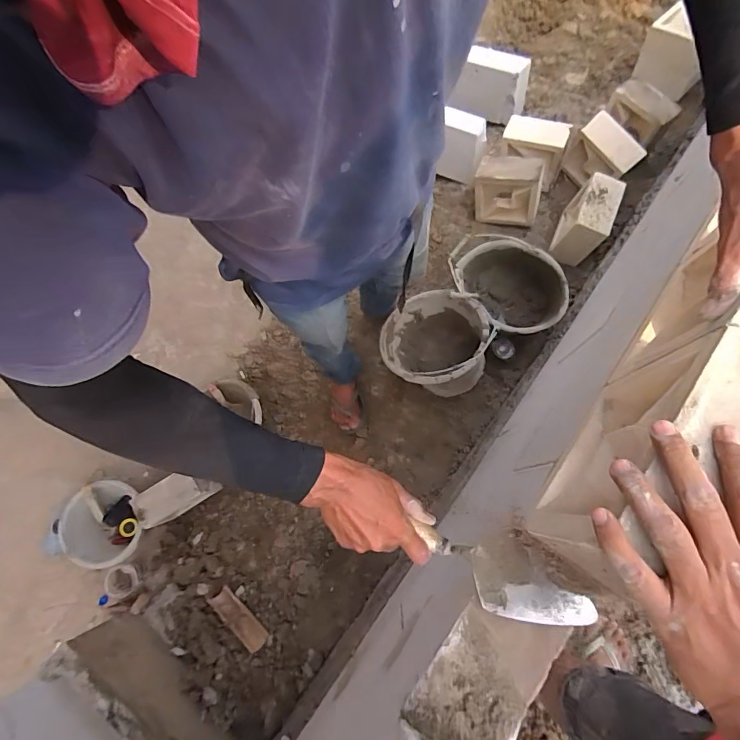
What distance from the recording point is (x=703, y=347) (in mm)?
344

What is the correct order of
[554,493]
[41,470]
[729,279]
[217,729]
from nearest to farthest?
[729,279], [554,493], [217,729], [41,470]

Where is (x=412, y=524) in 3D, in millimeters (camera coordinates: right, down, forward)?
(49, 176, 485)

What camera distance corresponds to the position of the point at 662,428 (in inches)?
11.83

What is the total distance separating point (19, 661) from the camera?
123.4 centimetres

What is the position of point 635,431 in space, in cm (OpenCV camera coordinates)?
(22.9, 5.3, 36.8)

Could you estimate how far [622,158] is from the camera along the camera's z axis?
1.29 meters

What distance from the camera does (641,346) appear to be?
496mm

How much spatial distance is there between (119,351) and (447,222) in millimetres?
1313

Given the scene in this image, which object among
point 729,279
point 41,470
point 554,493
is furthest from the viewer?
point 41,470

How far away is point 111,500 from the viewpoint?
53.04 inches

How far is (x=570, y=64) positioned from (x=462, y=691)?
1982 millimetres

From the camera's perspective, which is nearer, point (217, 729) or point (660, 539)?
point (660, 539)

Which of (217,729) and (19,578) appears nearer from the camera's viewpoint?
(217,729)

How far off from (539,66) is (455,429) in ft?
4.66

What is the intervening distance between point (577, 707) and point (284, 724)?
61.7 cm

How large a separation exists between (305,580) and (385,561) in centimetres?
23.1

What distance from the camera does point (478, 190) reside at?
133.8cm

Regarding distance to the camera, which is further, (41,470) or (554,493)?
(41,470)

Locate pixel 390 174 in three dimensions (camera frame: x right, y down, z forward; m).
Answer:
(0.017, -0.164, 0.359)

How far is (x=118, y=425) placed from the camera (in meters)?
0.37

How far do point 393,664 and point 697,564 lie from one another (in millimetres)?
457

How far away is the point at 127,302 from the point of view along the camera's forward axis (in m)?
0.30
